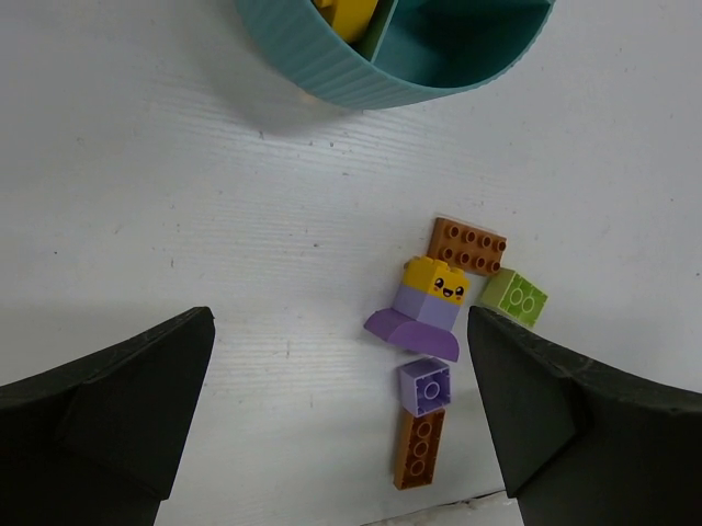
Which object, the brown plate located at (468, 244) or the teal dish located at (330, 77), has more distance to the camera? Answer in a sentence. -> Comparing how far the brown plate located at (468, 244) and the teal dish located at (330, 77) are from the camera, the farther is the brown plate.
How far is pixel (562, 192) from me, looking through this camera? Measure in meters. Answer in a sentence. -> The camera sees pixel (562, 192) at a depth of 0.362 meters.
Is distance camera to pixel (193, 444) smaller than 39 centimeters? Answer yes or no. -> yes
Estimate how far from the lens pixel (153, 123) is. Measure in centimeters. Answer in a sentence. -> In this image, the depth of pixel (153, 123) is roughly 22.0 centimeters.
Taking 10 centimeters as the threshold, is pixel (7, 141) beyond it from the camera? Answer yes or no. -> yes
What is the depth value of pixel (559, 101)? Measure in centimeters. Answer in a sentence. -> Seen from the camera, pixel (559, 101) lies at a depth of 34.2 centimeters.
